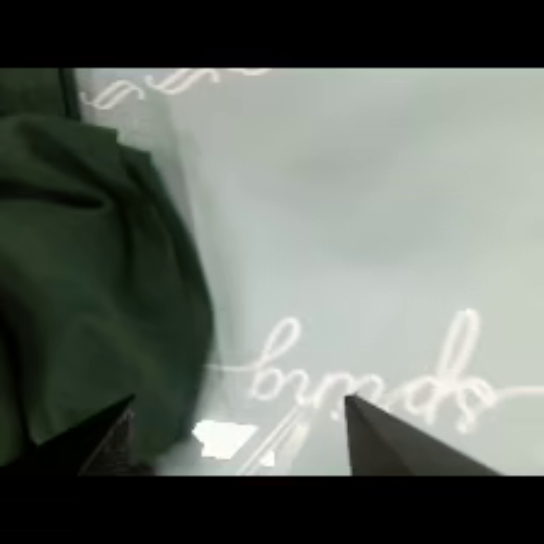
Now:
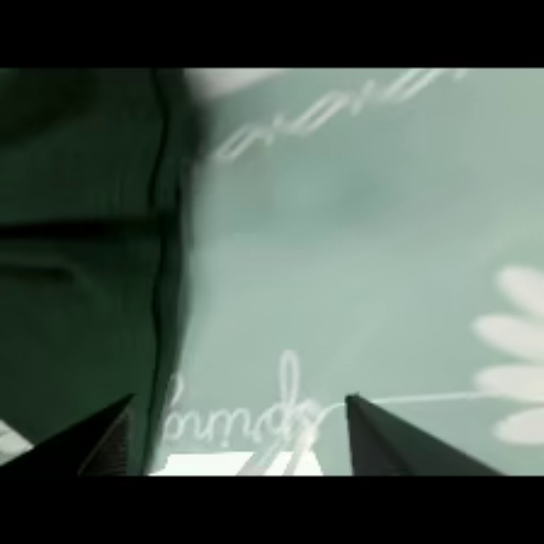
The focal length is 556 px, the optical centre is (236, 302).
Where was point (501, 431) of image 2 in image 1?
out of view
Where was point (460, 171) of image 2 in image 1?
out of view
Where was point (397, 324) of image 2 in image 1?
out of view
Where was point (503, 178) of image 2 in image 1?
out of view
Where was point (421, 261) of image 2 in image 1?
out of view
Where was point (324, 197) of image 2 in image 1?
out of view
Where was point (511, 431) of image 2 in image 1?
out of view
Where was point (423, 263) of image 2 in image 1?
out of view
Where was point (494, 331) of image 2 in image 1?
out of view
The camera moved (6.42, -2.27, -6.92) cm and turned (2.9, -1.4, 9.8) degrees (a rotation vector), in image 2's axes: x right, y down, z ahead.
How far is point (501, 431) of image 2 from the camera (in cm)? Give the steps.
Same point in image 1: out of view, so can't triangulate
Depth ≈ 21.9 cm
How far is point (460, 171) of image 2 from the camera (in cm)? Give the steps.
Same point in image 1: out of view, so can't triangulate
Depth ≈ 19.0 cm
